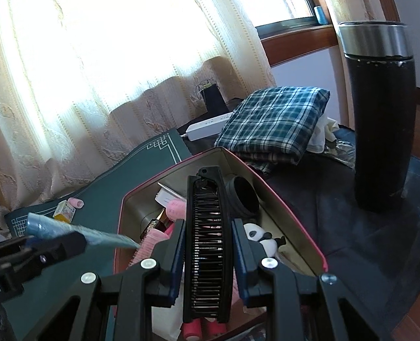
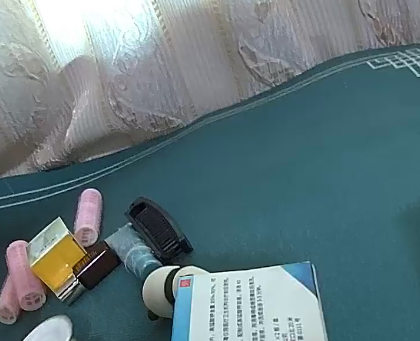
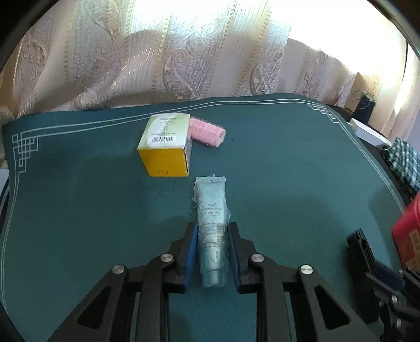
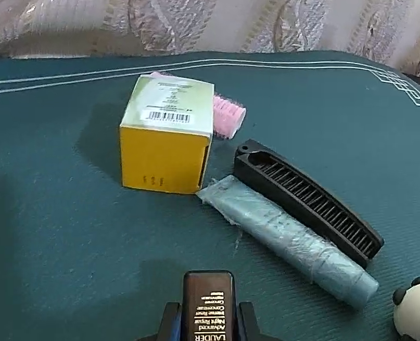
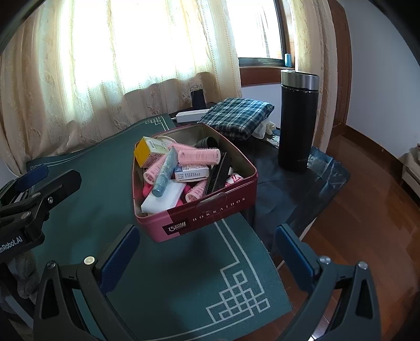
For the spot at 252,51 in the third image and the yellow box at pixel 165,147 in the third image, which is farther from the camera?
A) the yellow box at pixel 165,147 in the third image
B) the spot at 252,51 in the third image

B)

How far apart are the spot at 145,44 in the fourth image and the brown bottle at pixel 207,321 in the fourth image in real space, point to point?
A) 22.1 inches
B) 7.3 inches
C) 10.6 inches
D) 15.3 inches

C)

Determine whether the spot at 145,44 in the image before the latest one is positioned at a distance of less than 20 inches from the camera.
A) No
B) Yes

B)

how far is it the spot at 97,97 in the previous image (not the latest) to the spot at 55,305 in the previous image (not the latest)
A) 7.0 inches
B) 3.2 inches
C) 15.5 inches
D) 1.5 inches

A)

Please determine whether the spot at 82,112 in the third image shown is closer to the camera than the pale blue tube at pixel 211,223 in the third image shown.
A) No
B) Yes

A)

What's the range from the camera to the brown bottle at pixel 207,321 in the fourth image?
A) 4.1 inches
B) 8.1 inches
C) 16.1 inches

A)

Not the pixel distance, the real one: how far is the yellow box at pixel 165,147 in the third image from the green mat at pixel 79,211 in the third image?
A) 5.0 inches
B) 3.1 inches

A)

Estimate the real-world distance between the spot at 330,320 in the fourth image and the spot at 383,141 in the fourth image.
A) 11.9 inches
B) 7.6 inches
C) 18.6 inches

B)

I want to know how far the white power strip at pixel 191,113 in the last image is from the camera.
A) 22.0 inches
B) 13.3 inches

A)

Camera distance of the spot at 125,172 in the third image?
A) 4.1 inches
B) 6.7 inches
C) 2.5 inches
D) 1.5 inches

B)

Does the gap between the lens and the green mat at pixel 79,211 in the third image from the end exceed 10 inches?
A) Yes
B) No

B)

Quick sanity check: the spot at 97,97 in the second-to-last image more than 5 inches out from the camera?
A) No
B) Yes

B)

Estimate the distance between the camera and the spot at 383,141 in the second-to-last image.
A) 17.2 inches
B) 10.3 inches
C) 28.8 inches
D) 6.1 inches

B)

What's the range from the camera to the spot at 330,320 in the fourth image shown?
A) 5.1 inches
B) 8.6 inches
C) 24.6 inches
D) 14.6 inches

A)

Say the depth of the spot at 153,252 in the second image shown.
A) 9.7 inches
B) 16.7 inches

A)

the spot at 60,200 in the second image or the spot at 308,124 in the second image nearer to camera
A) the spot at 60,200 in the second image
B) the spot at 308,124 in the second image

B)

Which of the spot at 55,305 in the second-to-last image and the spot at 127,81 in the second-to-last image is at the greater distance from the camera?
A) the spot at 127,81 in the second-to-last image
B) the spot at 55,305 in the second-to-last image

A)

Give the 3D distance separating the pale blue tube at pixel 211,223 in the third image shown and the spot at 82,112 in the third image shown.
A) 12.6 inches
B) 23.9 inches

A)

